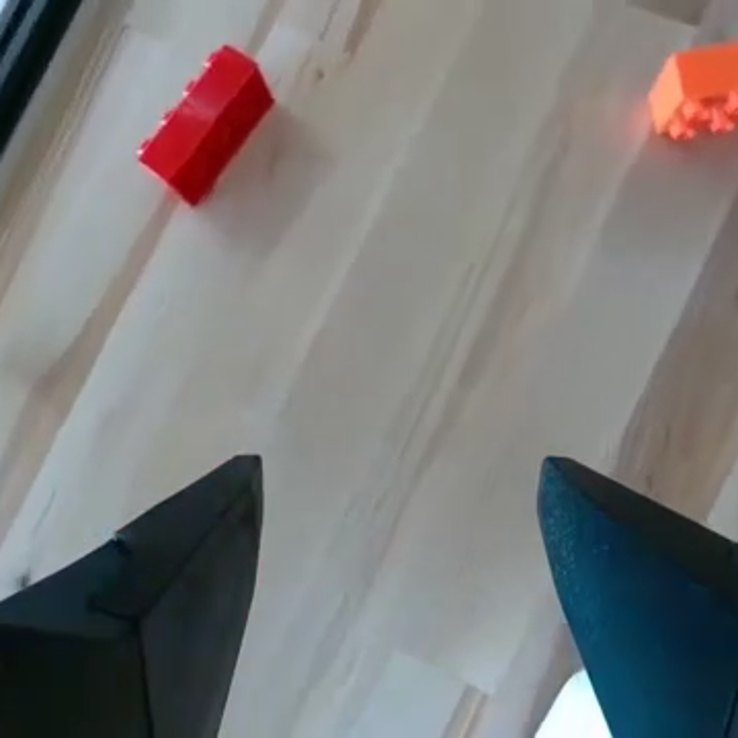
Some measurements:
hey, quick one: which side does the red block located at (x=208, y=126) need to scoot toward to be centred horizontally in the picture? right
Considering the gripper fingers open to 1.9 in, is the red block located at (x=208, y=126) narrow enough to fit between them? yep
